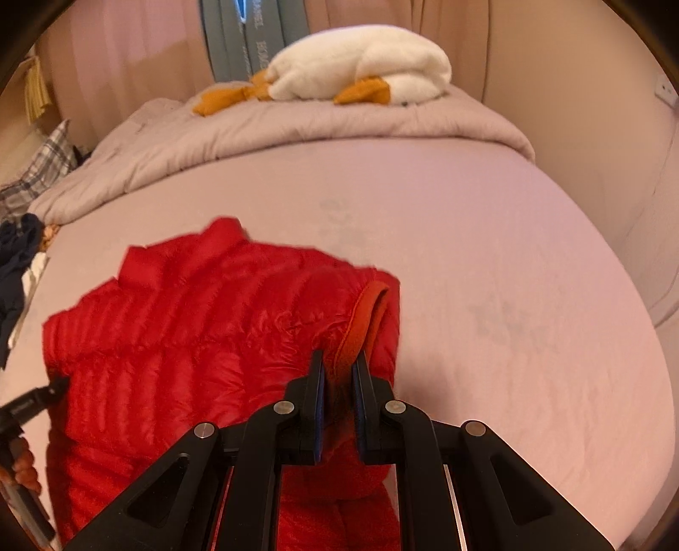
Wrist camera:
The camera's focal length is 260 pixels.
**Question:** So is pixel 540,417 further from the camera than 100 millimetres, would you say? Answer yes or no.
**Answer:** yes

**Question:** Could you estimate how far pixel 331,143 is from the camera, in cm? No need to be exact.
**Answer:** 47 centimetres

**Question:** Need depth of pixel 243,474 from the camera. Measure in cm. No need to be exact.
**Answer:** 5 centimetres

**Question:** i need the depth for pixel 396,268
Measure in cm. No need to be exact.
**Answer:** 26 centimetres

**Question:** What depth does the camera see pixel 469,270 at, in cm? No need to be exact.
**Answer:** 26 centimetres

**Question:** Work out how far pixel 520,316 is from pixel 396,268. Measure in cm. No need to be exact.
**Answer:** 14 centimetres

